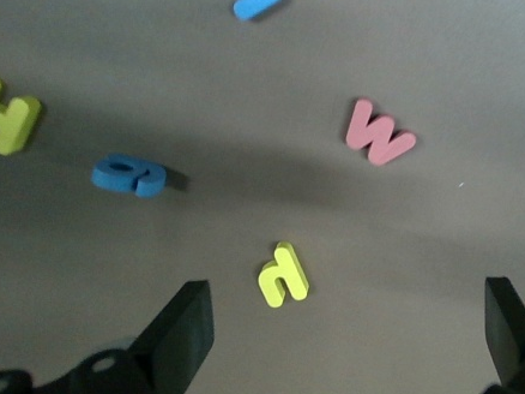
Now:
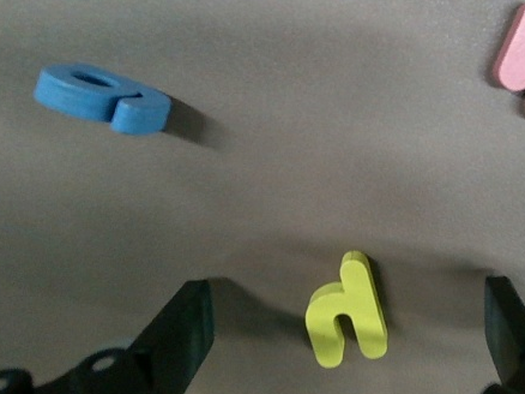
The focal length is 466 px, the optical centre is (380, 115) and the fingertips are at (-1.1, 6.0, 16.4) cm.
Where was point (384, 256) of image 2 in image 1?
[299, 241]
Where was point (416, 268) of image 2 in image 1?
[319, 246]
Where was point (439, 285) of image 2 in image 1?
[334, 254]
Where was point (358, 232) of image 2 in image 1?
[283, 230]
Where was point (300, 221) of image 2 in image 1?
[248, 228]
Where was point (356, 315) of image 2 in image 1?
[287, 277]
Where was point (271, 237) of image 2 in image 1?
[233, 238]
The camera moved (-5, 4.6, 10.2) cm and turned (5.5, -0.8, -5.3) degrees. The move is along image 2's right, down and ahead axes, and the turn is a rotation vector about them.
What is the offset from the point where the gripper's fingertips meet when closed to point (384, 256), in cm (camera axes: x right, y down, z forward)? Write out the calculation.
Match in image 1: (299, 241)
Lens distortion: small
Corrected for the turn = (299, 241) rotated by (-5.5, 0.8, 5.3) degrees = (290, 282)
Disparity in x = 290 - 384 = -94 px
Pixels from centre = 290 - 380 = -90 px
Depth = (focal length * move right - pixels from centre * move ahead) / disparity = (466 * (-5) - (-90) * 10.2) / (-94) = (-2330 - (-918)) / (-94) = -1412 / (-94) = 15.0 cm
Right of the camera = (x - centre x) * depth / focal length = (384 - 380) * 15.0 / 466 = 0.1 cm
Down from the camera = (y - centre y) * depth / focal length = (256 - 115) * 15.0 / 466 = 4.5 cm
From the fingertips = (right, down, depth) - fingertips = (0.1, 4.5, 15.0) - (-1.1, 6.0, 16.4) = (1.2, -1.5, -1.4) cm
Between the fingers? maybe
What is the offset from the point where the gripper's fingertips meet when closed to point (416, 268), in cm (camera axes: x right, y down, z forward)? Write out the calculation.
Match in image 1: (319, 246)
Lens distortion: small
Corrected for the turn = (319, 246) rotated by (-5.5, 0.8, 5.3) degrees = (309, 289)
Disparity in x = 309 - 416 = -107 px
Pixels from centre = 309 - 380 = -71 px
Depth = (focal length * move right - pixels from centre * move ahead) / disparity = (466 * (-5) - (-71) * 10.2) / (-107) = (-2330 - (-724.2)) / (-107) = -1605.8 / (-107) = 15.0 cm
Right of the camera = (x - centre x) * depth / focal length = (416 - 380) * 15.0 / 466 = 1.2 cm
Down from the camera = (y - centre y) * depth / focal length = (268 - 115) * 15.0 / 466 = 4.9 cm
From the fingertips = (right, down, depth) - fingertips = (1.2, 4.9, 15.0) - (-1.1, 6.0, 16.4) = (2.3, -1.1, -1.4) cm
Between the fingers? maybe
